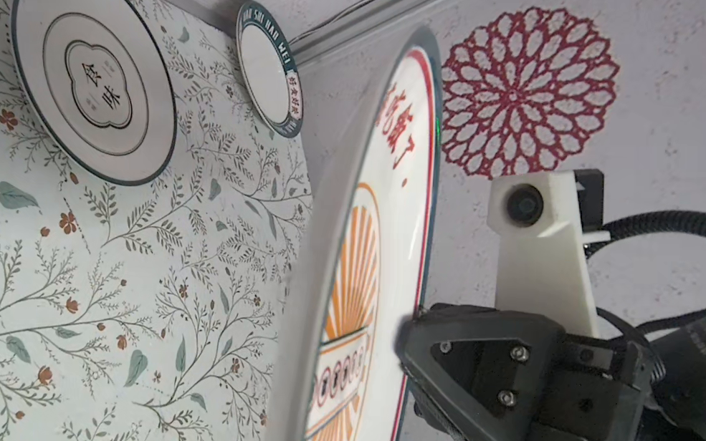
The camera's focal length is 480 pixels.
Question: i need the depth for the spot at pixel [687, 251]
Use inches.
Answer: ~28.9 inches

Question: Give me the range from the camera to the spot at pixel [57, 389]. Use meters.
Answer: ~0.283 meters

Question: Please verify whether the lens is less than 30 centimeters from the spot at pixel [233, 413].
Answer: no

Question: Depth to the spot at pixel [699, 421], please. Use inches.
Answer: ~11.4 inches

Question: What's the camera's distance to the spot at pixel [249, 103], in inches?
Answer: ~25.7 inches

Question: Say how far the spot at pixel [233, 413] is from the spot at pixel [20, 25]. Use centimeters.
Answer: ~38.3 centimeters

